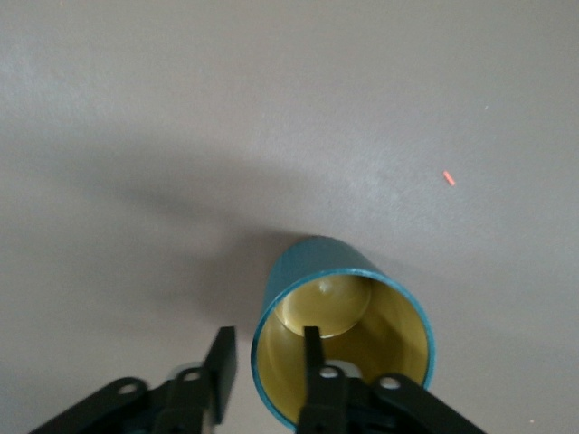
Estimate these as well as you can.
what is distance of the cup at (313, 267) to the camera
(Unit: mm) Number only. 161
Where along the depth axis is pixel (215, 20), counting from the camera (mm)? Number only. 224
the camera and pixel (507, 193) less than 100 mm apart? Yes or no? No
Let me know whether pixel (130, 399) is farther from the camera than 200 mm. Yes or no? No
